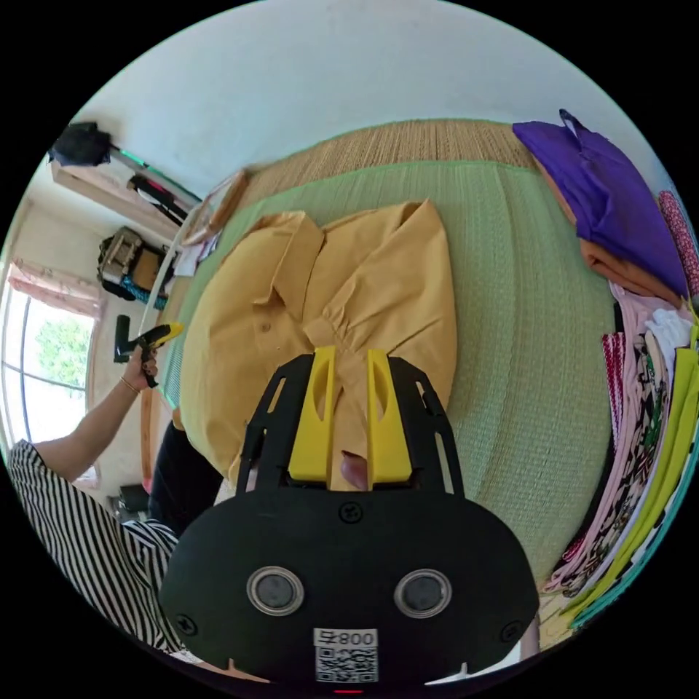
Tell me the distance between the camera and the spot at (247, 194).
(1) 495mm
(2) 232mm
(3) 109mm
(1) 495mm
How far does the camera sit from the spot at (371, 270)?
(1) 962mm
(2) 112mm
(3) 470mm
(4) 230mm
(4) 230mm
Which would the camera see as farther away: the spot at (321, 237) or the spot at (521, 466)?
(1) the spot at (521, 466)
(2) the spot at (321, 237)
(2) the spot at (321, 237)
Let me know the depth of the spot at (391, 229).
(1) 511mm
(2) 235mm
(2) 235mm
